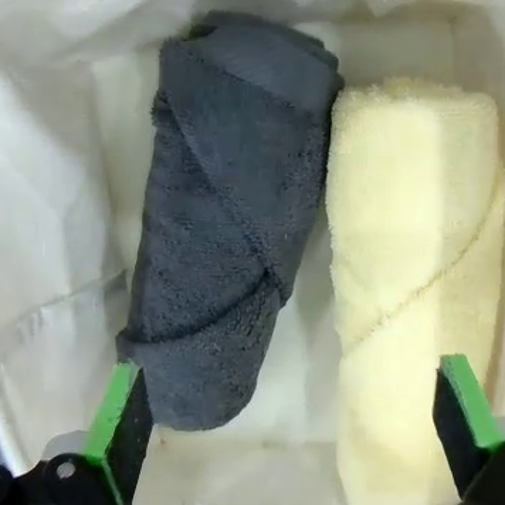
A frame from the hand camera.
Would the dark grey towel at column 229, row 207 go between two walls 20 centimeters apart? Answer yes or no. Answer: Yes
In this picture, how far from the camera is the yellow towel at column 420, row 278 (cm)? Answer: Approx. 20.9 centimeters
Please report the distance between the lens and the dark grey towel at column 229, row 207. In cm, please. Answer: Approx. 21.9 centimeters
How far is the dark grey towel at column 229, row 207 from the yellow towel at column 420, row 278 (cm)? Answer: Approx. 8.6 centimeters
